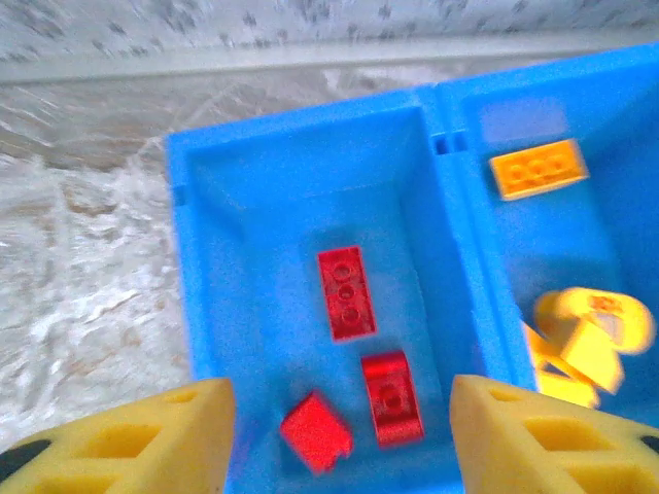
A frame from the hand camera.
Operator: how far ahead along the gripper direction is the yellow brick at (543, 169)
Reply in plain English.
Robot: Moving straight along its axis, the tool tip reaches the level of the yellow brick at (543, 169) after 23.0 centimetres.
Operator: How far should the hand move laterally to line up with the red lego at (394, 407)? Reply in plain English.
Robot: The lateral offset of the red lego at (394, 407) from the gripper fingertips is 3.8 centimetres right.
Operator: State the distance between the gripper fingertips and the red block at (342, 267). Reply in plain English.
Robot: The distance from the fingertips to the red block at (342, 267) is 20.0 centimetres.
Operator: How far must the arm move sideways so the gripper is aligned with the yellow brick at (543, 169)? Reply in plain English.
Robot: With respect to the gripper tips, the lateral displacement of the yellow brick at (543, 169) is 15.2 centimetres right.
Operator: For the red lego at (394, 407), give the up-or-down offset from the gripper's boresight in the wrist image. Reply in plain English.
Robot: In the end effector frame, the vertical misalignment between the approach axis and the red lego at (394, 407) is 14.5 centimetres down.
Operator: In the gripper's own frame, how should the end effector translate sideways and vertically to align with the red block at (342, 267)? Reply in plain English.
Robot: To center the red block at (342, 267) on the tool axis, the gripper moves 0.2 centimetres right and 6.7 centimetres down.
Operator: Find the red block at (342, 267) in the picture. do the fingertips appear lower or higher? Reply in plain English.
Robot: The fingertips are lower in the picture.
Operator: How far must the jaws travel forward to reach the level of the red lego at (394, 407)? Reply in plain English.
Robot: In the gripper's forward direction, the gap from the tips to the red lego at (394, 407) measures 13.3 centimetres.
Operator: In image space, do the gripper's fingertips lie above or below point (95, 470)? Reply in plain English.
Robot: In the frame, the gripper's fingertips are above point (95, 470).
